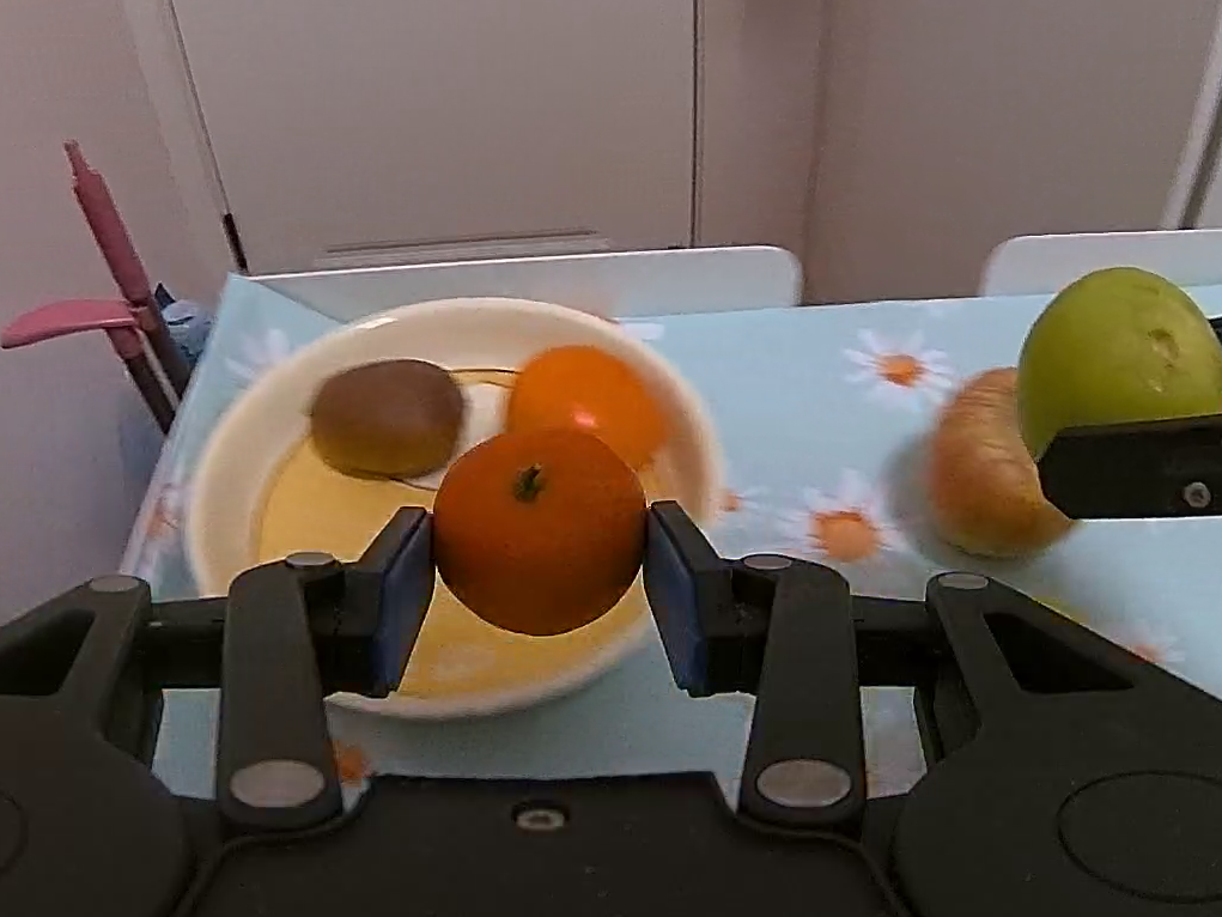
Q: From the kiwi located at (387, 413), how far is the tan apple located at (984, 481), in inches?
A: It comes to 8.8 in.
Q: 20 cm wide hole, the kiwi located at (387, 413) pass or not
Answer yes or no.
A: Yes.
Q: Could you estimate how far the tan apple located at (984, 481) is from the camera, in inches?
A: Looks like 11.0 in.
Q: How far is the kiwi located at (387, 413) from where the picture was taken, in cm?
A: The kiwi located at (387, 413) sits about 34.5 cm away.
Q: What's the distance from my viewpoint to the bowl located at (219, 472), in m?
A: The camera is 0.334 m from the bowl located at (219, 472).
